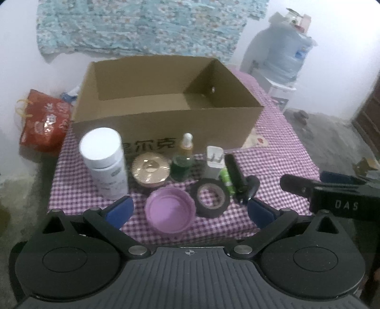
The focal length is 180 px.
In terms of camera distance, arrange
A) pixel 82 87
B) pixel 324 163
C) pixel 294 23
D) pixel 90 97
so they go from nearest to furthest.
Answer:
pixel 82 87 → pixel 90 97 → pixel 294 23 → pixel 324 163

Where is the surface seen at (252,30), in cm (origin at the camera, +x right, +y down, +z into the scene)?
(39.1, -81.0, 88.0)

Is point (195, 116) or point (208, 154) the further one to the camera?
point (208, 154)

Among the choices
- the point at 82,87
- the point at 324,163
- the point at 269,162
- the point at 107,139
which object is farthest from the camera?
the point at 324,163

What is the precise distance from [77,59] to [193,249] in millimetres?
1187

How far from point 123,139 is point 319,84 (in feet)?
5.950

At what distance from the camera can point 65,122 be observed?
0.650 meters

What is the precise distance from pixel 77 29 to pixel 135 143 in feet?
3.141

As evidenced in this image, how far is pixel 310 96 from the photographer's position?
54.28 inches

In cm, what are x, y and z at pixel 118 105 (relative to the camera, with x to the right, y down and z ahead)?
(-17.1, -12.2, 38.4)

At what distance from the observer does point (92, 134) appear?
0.624 ft

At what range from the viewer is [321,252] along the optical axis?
48 mm

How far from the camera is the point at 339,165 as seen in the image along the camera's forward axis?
3.842ft

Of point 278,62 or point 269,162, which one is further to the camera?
point 278,62

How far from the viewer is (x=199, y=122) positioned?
0.266 meters

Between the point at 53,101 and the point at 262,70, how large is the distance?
1257 millimetres

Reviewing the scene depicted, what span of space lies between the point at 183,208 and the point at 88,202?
15.1 cm

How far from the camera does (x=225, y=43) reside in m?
0.927

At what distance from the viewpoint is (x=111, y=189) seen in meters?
0.225

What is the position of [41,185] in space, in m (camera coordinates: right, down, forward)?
(-0.767, 0.144, 0.662)

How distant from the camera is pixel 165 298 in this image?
0.039 metres

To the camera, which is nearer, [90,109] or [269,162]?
[90,109]

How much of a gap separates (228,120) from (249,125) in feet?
0.183
